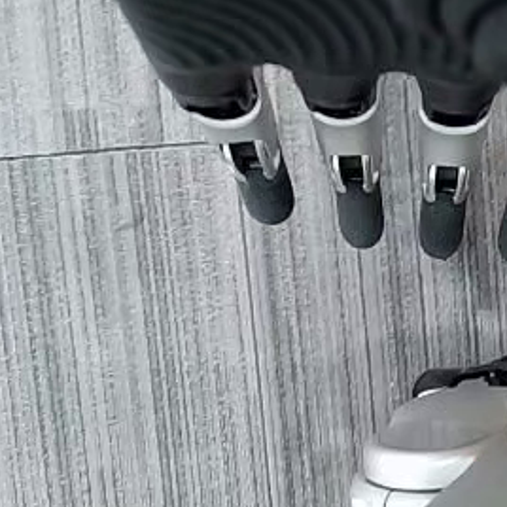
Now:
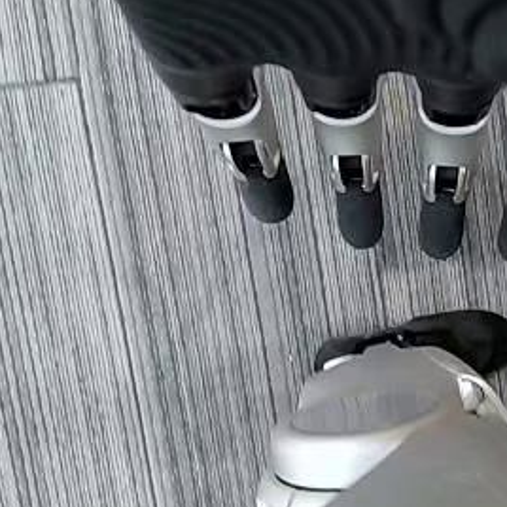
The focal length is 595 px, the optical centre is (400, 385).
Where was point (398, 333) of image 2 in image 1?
[490, 371]
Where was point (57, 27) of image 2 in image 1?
hidden
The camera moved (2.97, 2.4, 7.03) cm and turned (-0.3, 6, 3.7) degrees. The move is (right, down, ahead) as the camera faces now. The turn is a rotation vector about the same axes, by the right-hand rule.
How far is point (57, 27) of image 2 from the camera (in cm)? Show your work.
In image 1: hidden, so can't triangulate
Estimated depth ~ 51.0 cm
